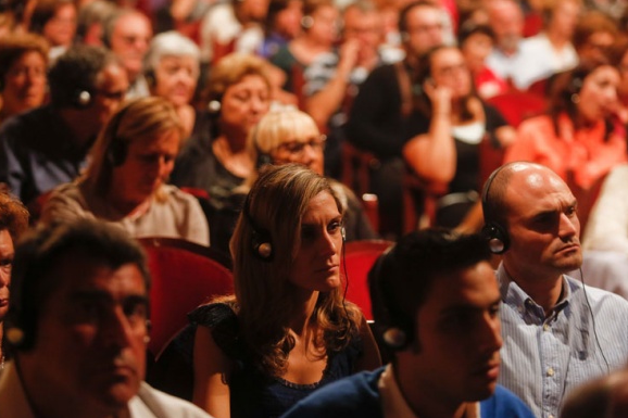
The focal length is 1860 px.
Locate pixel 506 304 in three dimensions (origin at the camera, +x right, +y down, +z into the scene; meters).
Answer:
(0.43, 0.22, 4.18)

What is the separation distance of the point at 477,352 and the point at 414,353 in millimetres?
115

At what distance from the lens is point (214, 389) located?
3896mm

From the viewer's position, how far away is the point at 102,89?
22.9ft

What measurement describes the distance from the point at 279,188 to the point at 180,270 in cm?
83

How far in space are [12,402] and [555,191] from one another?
1.89 metres

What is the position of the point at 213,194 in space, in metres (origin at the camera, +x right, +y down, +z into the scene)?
(-0.35, -0.05, 6.44)

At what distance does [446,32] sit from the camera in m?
11.4

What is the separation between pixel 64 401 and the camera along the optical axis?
276 centimetres

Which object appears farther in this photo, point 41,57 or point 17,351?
point 41,57

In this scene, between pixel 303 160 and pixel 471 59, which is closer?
pixel 303 160

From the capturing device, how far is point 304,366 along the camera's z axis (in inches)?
159

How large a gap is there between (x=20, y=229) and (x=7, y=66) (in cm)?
376

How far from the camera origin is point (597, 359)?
13.7 feet

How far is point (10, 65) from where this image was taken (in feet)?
24.8

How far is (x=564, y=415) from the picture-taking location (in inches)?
94.5

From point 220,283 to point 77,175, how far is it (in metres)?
2.33

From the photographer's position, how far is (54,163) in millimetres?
6954

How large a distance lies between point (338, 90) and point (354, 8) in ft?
3.39

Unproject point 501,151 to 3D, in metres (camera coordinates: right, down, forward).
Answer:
(0.83, -0.26, 8.24)

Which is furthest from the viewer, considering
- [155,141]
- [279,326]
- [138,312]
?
[155,141]

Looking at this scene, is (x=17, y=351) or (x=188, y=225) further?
(x=188, y=225)

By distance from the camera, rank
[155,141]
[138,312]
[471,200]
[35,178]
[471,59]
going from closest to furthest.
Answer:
[138,312], [155,141], [35,178], [471,200], [471,59]
